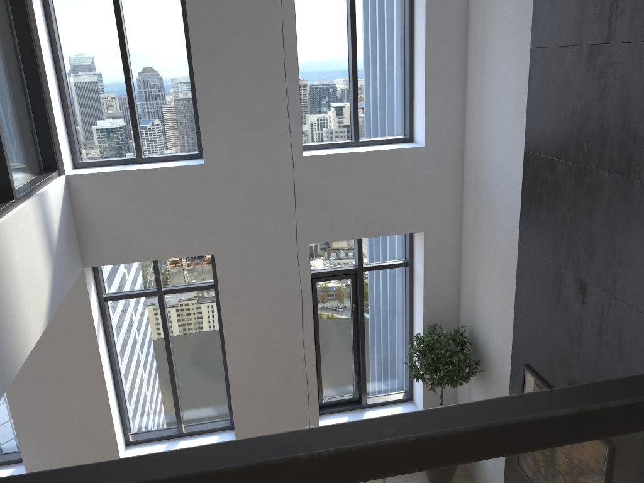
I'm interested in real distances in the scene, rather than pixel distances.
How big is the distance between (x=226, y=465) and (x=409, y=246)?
20.0ft

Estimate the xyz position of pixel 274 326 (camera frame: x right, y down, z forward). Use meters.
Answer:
(-0.53, 0.94, 6.20)

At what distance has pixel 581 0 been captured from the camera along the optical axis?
11.2 feet

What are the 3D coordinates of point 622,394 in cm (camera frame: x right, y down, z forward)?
(37, 19, 69)

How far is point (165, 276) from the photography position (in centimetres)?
628

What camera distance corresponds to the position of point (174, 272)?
6283 mm

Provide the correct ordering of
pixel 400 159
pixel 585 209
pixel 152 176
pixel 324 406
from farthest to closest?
1. pixel 324 406
2. pixel 400 159
3. pixel 152 176
4. pixel 585 209

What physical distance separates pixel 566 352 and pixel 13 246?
3.94 metres

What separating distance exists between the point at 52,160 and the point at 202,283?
2.06m

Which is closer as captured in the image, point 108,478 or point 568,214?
point 108,478

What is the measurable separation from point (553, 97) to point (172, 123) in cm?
373

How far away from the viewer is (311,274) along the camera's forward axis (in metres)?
6.53

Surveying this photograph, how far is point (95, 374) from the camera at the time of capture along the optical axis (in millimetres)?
5971

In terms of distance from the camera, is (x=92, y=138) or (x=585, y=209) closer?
(x=585, y=209)

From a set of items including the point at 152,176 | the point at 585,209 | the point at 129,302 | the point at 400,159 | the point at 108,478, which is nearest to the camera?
the point at 108,478

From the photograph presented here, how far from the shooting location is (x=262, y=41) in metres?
5.30

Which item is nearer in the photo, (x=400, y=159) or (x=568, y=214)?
(x=568, y=214)

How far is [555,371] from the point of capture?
4129 millimetres

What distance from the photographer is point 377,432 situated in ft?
2.10

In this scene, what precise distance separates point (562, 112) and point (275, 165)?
2857 millimetres

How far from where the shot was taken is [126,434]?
6.62 meters

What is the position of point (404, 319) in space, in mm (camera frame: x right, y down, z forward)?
(1033, 986, 7020)

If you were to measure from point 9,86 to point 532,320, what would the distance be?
4613 mm
